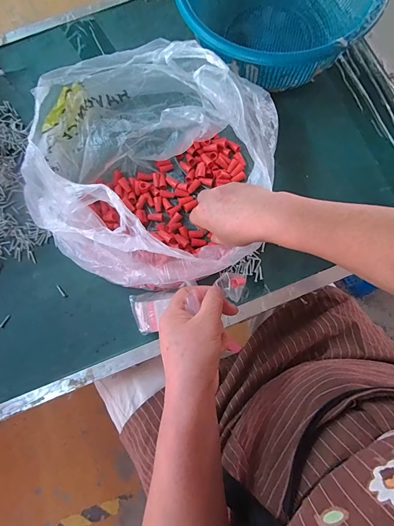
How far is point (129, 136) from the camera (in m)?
0.37
